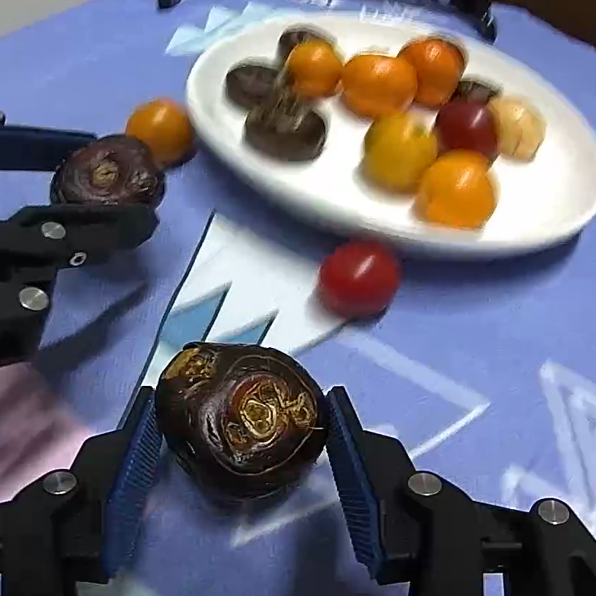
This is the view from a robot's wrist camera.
[request] Give your best guess for how wide the red fruit at (360, 273) is.
[reply] Approximately 31 mm.
[request] What is the Euclidean distance between the red fruit at (360, 273) and the dark chestnut at (243, 418)?
[reply] Approximately 80 mm.
[request] Can you tell me whether the dark chestnut at (243, 418) or the white plate at (547, 197) is closer to the camera?
[reply] The dark chestnut.
